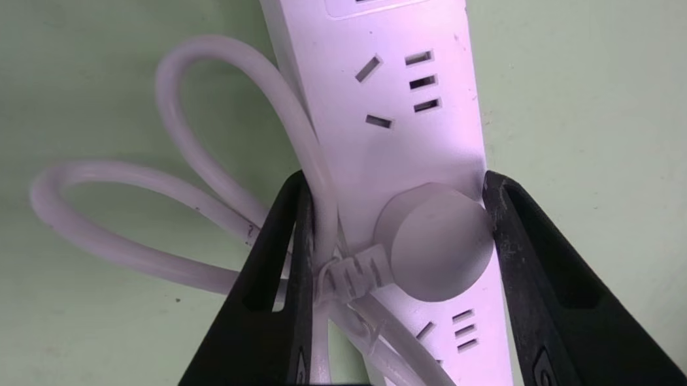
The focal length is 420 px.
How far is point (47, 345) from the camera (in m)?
0.153
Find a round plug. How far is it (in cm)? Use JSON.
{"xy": [442, 245], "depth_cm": 12.8}
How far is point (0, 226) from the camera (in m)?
0.139
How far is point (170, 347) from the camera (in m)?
0.163
